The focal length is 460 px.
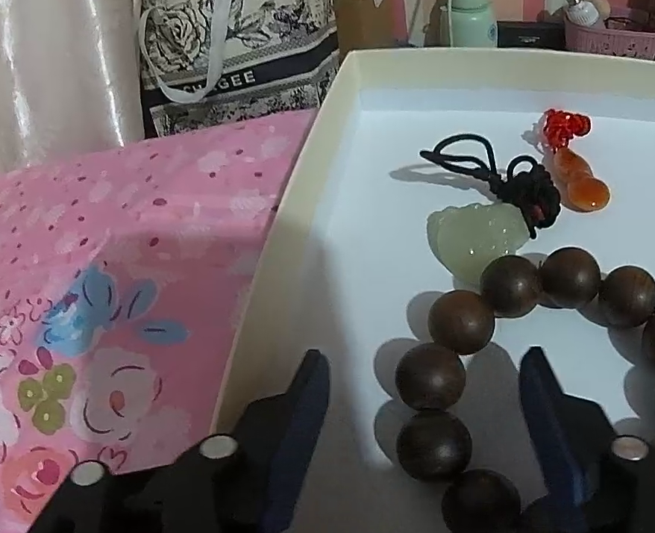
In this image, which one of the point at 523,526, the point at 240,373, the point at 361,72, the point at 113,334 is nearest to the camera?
the point at 523,526

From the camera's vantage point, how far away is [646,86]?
0.161m

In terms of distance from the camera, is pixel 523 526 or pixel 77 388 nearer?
pixel 523 526

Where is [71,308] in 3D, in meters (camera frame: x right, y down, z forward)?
(-0.100, 0.017, 0.158)

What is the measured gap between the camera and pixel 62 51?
1.090 feet

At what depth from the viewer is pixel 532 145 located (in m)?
0.178

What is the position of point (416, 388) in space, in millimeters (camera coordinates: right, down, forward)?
(22, 32, 115)

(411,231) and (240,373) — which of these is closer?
(240,373)

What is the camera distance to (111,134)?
0.394 metres

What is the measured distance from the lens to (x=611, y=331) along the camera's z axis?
12.4 cm

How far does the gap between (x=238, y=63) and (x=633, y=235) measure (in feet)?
1.554

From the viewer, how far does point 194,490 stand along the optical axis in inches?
2.77

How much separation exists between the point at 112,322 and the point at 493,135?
0.175m

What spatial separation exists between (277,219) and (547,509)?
107 mm

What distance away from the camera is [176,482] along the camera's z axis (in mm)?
72

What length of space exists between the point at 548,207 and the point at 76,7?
1.319ft

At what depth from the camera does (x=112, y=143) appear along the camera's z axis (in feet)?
1.306

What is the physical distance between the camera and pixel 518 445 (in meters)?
0.113

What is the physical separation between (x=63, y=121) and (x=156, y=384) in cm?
34.7

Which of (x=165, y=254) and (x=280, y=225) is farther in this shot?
(x=165, y=254)

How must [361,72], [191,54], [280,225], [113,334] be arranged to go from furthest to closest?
1. [191,54]
2. [361,72]
3. [113,334]
4. [280,225]

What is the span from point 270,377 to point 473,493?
0.064m

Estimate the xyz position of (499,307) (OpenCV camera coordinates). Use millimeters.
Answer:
(50, 12, 129)
